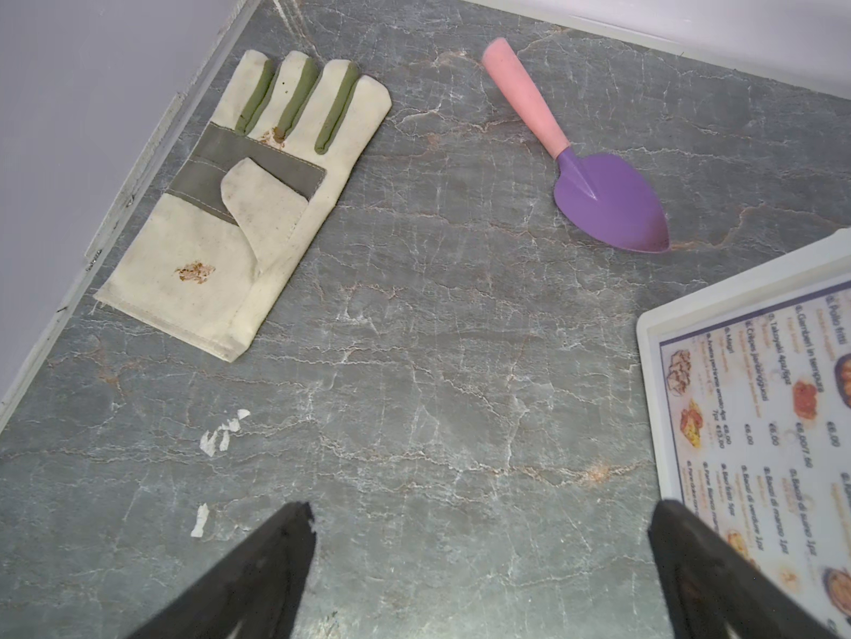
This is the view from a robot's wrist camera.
<question>What would a ruler say the work glove near (201, 274) is, lengthwise?
A: 25.4 centimeters
B: 51.2 centimeters</question>
<answer>A: 25.4 centimeters</answer>
<question>whats closer to the camera the white food menu near (825, 391) or the work glove near (201, 274)
A: the work glove
B: the white food menu</question>
<answer>B: the white food menu</answer>
<question>Please give distance of the work glove near (201, 274) from the white food menu near (825, 391).
A: 39.9 centimeters
B: 20.1 centimeters
C: 10.1 centimeters</question>
<answer>A: 39.9 centimeters</answer>
